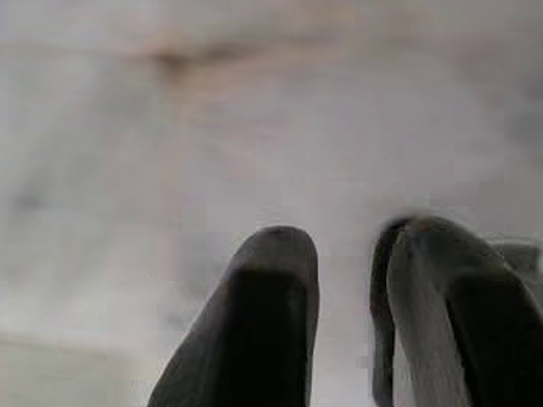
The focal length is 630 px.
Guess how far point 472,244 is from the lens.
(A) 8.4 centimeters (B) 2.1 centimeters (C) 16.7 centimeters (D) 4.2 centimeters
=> (A)
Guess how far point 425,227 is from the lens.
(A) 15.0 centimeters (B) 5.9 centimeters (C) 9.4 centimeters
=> (C)
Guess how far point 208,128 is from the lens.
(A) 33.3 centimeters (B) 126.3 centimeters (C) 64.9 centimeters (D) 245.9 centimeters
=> (C)
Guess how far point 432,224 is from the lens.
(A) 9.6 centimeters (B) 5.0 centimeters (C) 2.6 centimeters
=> (A)
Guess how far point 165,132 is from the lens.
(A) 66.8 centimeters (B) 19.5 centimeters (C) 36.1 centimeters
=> (A)
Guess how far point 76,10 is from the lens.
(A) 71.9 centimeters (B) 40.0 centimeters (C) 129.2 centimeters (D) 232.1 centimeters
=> (A)
